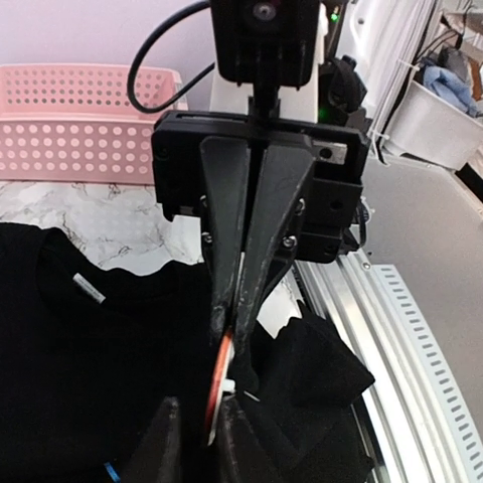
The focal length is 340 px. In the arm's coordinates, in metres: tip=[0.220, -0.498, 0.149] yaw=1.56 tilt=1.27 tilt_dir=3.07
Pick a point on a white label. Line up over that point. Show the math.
White label: pixel (78, 279)
Where the gripper would land: (164, 472)
Error right in the image ≈ -0.078 m
Error up in the image ≈ 0.138 m
Image right, in the arm's axes = (cos(yaw), sin(yaw)) = (cos(1.56), sin(1.56)) = (0.011, 1.000)
Image up, in the arm's axes = (-sin(yaw), cos(yaw)) = (-1.000, 0.011)
Move = error right × image right + error up × image up = -0.078 × (0.011, 1.000) + 0.138 × (-1.000, 0.011) = (-0.139, -0.076) m
New position = tip + move = (0.220, -0.498) + (-0.139, -0.076) = (0.081, -0.574) m
Distance to move = √((-0.139)² + (-0.076)²) = 0.158 m
Lined up before moving (within 0.02 m)? 0.158 ≥ 0.02, so no
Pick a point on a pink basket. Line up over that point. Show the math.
Pink basket: pixel (38, 121)
Where the gripper would land: (164, 472)
Error right in the image ≈ -0.155 m
Error up in the image ≈ 0.269 m
Image right, in the arm's axes = (cos(yaw), sin(yaw)) = (cos(1.56), sin(1.56)) = (0.011, 1.000)
Image up, in the arm's axes = (-sin(yaw), cos(yaw)) = (-1.000, 0.011)
Move = error right × image right + error up × image up = -0.155 × (0.011, 1.000) + 0.269 × (-1.000, 0.011) = (-0.271, -0.152) m
New position = tip + move = (0.220, -0.498) + (-0.271, -0.152) = (-0.051, -0.650) m
Distance to move = √((-0.271)² + (-0.152)²) = 0.311 m
Lined up before moving (within 0.02 m)? 0.311 ≥ 0.02, so no
